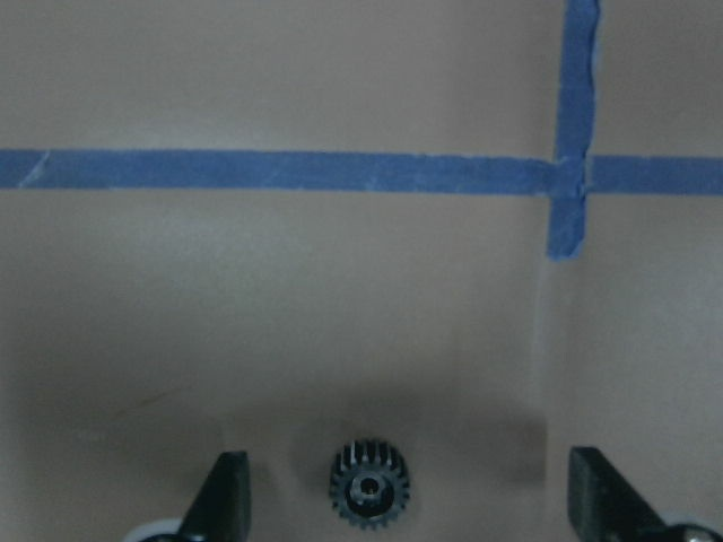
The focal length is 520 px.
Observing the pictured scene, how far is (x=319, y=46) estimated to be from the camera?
0.436ft

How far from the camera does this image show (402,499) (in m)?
0.142

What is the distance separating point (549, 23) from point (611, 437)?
11.4 cm

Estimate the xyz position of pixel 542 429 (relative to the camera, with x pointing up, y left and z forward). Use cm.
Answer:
(-4.4, -5.1, 14.9)

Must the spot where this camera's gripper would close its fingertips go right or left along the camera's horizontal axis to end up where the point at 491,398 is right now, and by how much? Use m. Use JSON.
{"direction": "right", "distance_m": 0.023}

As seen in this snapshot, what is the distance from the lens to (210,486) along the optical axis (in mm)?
125

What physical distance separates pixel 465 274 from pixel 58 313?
0.365ft

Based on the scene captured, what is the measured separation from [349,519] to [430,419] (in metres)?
0.035

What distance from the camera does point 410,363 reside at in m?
0.145

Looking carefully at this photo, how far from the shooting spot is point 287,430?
0.148 m

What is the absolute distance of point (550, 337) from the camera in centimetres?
14.5

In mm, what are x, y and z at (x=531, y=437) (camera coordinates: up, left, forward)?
(-47, -47, 149)

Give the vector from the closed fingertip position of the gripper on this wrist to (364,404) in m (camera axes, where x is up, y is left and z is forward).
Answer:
(0.021, 0.012, -0.013)

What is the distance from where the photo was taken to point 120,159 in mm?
136

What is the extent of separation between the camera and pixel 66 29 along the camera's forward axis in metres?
0.132

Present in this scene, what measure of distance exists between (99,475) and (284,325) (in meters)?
0.069

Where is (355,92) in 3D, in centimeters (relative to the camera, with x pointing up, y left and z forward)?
(4.7, 0.2, 13.5)

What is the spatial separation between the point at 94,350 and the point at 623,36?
0.163 meters

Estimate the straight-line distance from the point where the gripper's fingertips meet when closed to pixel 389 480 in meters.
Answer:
0.019

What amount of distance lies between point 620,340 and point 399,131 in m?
0.084

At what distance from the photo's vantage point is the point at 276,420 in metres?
0.147
